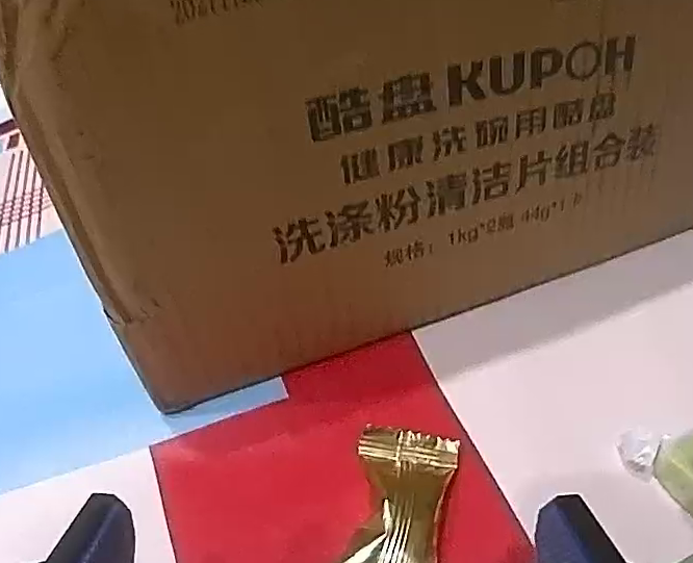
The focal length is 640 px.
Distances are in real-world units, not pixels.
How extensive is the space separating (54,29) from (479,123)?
11.2cm

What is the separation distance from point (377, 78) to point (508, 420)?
0.361 ft

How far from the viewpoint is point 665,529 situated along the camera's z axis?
0.516 ft

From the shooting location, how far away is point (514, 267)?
0.216 meters

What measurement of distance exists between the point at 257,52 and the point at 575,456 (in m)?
0.143

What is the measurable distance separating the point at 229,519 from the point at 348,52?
134 mm

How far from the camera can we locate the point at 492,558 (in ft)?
0.526

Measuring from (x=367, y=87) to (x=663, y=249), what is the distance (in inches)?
5.97

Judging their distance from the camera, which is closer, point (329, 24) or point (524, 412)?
point (329, 24)

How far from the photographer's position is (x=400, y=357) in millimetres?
215

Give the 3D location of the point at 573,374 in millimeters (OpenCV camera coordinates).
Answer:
(75, 30, 202)

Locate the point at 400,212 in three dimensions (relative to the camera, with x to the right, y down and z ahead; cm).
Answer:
(1.5, -2.0, 18.3)

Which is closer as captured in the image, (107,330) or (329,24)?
(329,24)

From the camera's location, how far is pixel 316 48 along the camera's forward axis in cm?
14.4

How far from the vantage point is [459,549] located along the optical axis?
0.538ft

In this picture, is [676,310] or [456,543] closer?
[456,543]

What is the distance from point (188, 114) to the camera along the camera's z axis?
0.144 meters

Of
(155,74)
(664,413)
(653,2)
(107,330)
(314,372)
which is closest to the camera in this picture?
(155,74)

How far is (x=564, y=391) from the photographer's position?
19.8 cm

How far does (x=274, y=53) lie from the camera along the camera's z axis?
0.141m

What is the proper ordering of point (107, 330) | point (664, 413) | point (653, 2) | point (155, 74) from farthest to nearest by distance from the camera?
point (107, 330), point (664, 413), point (653, 2), point (155, 74)

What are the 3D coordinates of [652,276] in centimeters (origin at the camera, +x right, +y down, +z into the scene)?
(11.8, -0.4, 22.9)

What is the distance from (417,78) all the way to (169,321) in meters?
0.096
